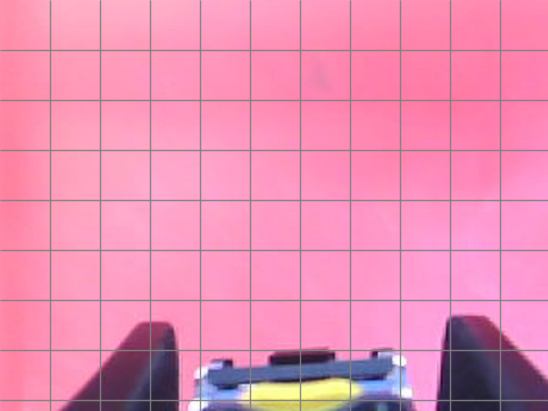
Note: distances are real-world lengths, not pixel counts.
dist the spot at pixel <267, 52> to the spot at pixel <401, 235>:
7 cm
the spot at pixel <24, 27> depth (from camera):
27 cm
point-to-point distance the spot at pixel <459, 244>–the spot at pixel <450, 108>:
4 cm
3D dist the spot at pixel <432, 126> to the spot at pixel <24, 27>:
13 cm
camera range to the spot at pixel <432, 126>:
28 cm
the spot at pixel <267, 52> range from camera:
27 cm
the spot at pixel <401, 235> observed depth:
28 cm
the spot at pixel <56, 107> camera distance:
27 cm
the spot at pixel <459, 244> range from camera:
28 cm
